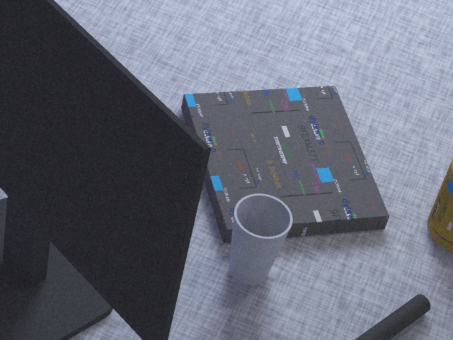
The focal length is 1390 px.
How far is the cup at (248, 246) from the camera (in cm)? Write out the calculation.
True size ≈ 11.8 cm
Endpoints: (234, 278), (272, 196)
Apparent size = √((272 - 234)² + (278 - 196)²) = 90 px
Depth = focal length · true size / apparent size = 1390 · 11.8 / 90 = 182.2 cm
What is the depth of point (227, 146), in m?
1.876
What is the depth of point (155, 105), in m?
1.282
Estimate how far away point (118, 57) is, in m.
2.003
